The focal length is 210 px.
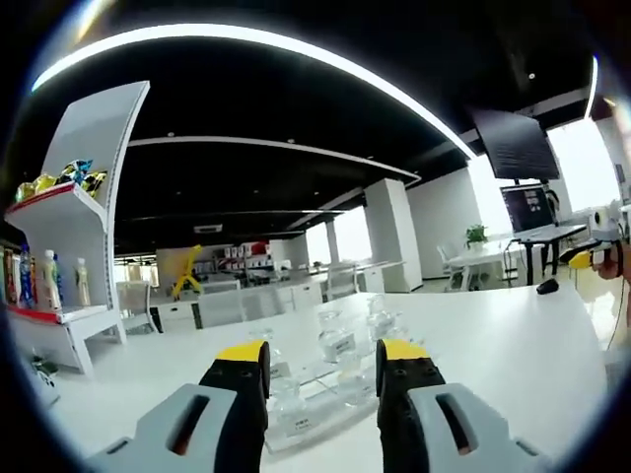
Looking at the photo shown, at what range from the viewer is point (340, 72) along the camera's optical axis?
1.47 metres

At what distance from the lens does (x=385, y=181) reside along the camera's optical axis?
4420 mm

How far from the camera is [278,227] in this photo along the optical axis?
540.4 cm

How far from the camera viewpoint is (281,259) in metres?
5.03

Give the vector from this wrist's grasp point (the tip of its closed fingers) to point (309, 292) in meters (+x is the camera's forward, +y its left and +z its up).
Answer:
(2.425, 0.155, -0.606)

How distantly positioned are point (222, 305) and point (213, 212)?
4260mm

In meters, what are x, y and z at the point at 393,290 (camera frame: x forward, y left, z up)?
(4.119, -1.520, -1.065)

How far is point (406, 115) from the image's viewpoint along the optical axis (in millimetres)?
2545

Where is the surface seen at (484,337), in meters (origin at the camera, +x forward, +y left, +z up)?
(0.326, -0.371, -0.223)

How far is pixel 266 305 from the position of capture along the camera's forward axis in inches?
41.13

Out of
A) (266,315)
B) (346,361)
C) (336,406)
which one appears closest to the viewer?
(336,406)

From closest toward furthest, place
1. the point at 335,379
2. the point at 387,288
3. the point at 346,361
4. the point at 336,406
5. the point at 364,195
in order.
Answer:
the point at 336,406
the point at 335,379
the point at 346,361
the point at 387,288
the point at 364,195

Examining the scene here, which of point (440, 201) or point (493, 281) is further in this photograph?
point (440, 201)

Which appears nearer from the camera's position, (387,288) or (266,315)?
(266,315)

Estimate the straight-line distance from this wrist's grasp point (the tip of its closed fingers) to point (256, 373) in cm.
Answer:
6.1

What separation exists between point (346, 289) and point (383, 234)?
217.6 cm

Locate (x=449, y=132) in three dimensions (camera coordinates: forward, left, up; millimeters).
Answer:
(2472, -1974, 1661)

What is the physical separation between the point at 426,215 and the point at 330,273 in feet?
11.42

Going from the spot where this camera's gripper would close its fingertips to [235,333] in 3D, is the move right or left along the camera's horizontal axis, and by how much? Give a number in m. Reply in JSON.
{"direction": "left", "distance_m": 0.339}

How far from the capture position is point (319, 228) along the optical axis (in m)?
5.53

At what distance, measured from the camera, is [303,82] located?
1867 mm

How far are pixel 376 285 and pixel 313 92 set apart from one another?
2882 millimetres

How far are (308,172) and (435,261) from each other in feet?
12.14

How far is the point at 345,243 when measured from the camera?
5511 millimetres

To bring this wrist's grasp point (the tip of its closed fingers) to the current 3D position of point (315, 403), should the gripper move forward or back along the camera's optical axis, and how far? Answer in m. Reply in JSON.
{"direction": "forward", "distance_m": 0.087}

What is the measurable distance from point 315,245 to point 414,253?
2.47 m

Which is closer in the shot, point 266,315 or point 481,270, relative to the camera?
point 266,315
